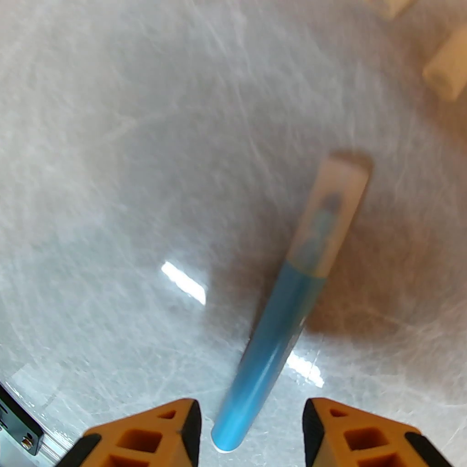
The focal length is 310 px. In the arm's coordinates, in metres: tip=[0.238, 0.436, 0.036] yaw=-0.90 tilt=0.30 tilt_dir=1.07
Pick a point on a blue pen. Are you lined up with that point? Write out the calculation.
Blue pen: pixel (278, 328)
Going straight down, the gripper lands at: (255, 372)
Gap right in the image ≈ 0.008 m
Gap up in the image ≈ 0.020 m
Image right, in the arm's axes = (cos(yaw), sin(yaw)) = (cos(-0.90), sin(-0.90)) = (0.622, -0.783)
Image up, in the arm's axes = (-sin(yaw), cos(yaw)) = (0.783, 0.622)
Move = gap right × image right + gap up × image up = 0.008 × (0.622, -0.783) + 0.020 × (0.783, 0.622) = (0.021, 0.006) m
New position = tip + move = (0.238, 0.436) + (0.021, 0.006) = (0.259, 0.442) m
Distance to move = √(0.021² + 0.006²) = 0.022 m
Lined up (within 0.02 m)? 0.022 ≥ 0.02, so no
